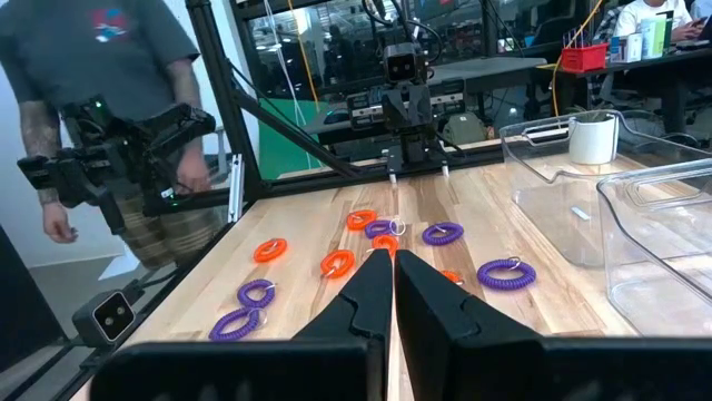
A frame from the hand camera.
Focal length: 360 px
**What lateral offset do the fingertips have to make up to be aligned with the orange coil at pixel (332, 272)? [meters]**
Left by 0.048 m

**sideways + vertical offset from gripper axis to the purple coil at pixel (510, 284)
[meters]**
Right by 0.142 m, then down by 0.154 m

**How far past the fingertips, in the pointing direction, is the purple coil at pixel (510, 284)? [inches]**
8.7 in

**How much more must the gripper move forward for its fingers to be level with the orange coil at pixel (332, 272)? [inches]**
12.0 in

